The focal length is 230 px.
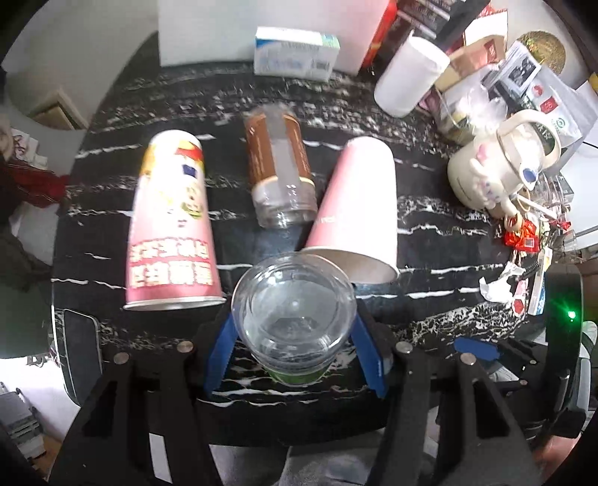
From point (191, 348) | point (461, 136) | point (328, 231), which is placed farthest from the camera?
point (461, 136)

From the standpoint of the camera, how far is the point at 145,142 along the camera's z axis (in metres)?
0.244

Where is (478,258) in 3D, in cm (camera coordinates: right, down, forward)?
(30.0, 3.1, 28.6)

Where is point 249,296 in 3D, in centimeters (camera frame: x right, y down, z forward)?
(-2.3, 2.8, 11.0)

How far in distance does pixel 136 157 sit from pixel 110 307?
193 mm

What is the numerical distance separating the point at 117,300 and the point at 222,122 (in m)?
0.259

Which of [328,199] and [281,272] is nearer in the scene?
[281,272]

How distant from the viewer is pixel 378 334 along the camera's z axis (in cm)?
9.1

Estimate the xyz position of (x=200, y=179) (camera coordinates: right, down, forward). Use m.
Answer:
(-0.088, -0.056, 0.195)

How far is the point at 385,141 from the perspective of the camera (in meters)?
0.300

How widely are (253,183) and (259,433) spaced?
0.275m

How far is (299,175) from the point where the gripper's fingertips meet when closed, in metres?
0.114

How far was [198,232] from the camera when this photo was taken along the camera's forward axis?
0.561 feet

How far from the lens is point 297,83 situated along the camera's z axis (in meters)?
0.301

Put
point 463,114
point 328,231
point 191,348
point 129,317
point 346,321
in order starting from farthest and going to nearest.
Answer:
point 463,114 → point 129,317 → point 328,231 → point 346,321 → point 191,348

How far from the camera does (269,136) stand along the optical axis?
0.202m

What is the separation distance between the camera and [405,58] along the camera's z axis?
0.217 m

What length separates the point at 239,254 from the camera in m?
0.234

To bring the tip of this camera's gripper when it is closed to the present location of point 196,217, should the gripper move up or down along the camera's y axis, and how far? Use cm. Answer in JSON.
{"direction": "up", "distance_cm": 5.3}

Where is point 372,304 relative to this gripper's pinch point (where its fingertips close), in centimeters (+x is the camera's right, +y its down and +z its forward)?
(8.8, 3.9, 11.3)

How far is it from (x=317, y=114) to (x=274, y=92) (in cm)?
7.4

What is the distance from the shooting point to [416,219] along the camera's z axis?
27.8cm

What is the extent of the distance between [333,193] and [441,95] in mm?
339

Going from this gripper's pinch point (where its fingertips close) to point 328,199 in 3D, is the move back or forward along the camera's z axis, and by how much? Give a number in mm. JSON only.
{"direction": "forward", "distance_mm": 71}

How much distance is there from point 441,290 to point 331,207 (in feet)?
0.676

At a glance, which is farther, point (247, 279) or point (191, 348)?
point (247, 279)

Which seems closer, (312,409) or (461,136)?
(312,409)
